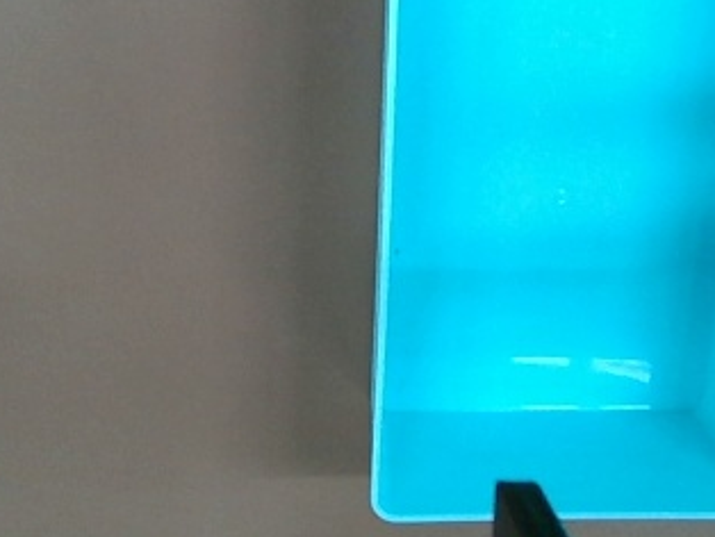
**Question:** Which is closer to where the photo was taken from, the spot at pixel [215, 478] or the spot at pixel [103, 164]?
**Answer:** The spot at pixel [103, 164] is in front.

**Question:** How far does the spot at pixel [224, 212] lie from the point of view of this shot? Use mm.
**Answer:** It's about 533 mm away.

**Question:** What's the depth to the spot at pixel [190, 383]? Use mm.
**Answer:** I'd say 575 mm.

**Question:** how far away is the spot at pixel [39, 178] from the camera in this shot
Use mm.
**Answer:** Approximately 517 mm.

